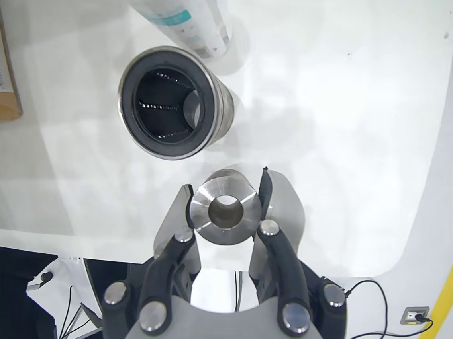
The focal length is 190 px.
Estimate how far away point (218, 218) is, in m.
0.105
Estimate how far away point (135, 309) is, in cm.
7.0
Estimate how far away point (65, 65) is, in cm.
15.6
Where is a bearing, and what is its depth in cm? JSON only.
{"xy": [171, 103], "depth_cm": 13.5}
